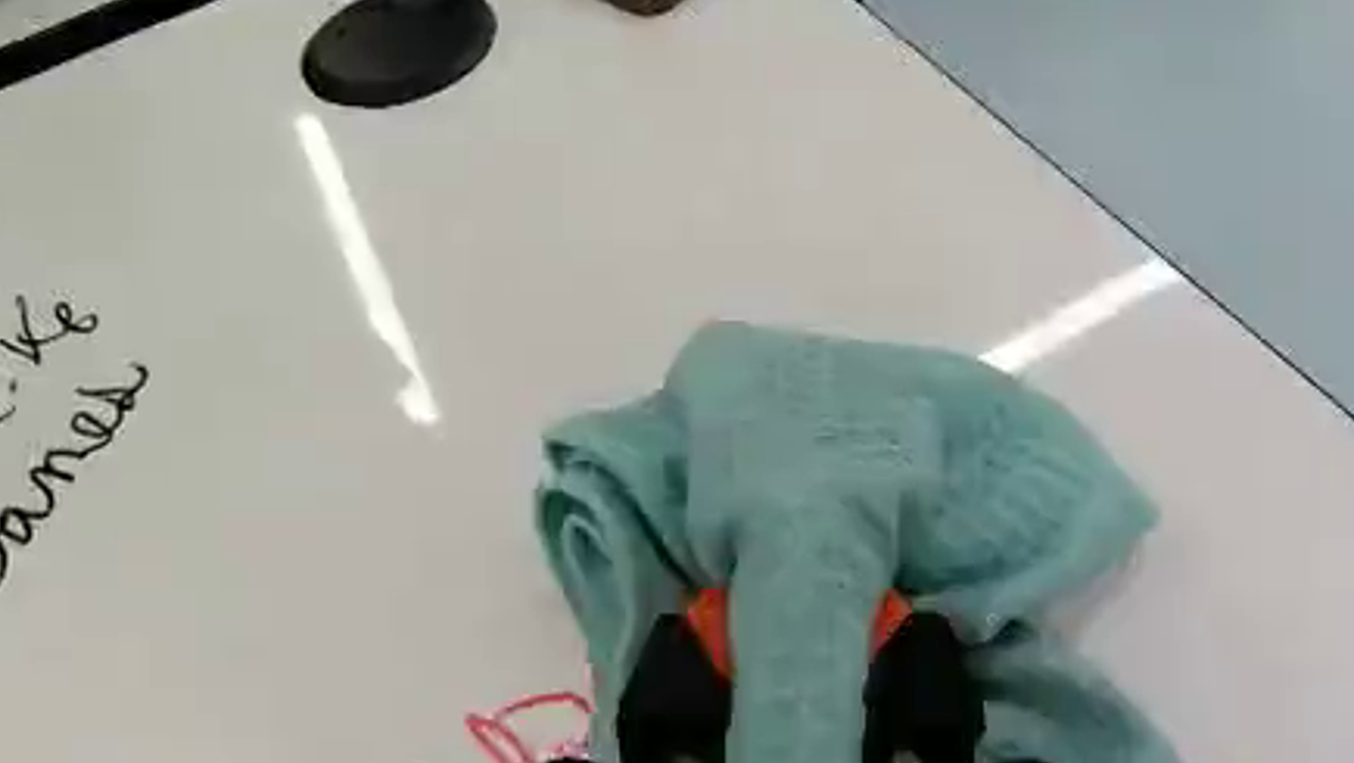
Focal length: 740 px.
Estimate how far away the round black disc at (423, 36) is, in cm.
33.5
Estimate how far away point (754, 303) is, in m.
0.27
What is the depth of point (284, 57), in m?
0.34
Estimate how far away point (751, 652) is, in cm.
12.6
